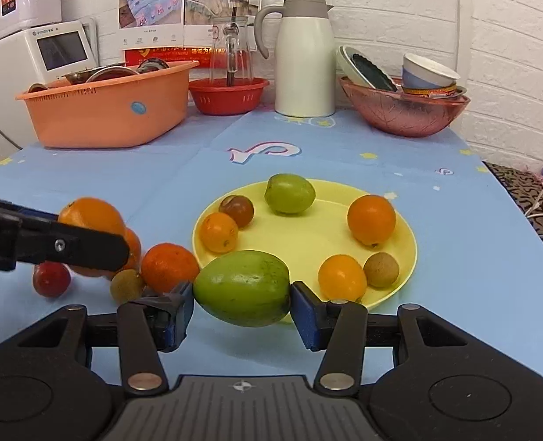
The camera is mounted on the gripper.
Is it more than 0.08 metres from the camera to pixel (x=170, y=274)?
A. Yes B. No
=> A
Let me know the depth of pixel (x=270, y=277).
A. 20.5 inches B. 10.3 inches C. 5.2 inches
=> C
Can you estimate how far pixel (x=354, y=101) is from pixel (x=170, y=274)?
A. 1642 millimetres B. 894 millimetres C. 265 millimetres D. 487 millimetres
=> D
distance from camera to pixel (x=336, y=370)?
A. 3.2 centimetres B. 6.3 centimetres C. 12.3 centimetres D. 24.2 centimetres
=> B
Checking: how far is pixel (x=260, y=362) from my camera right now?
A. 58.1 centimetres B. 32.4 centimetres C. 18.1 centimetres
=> C
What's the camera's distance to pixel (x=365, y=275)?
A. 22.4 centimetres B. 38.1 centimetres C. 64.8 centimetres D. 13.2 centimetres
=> A
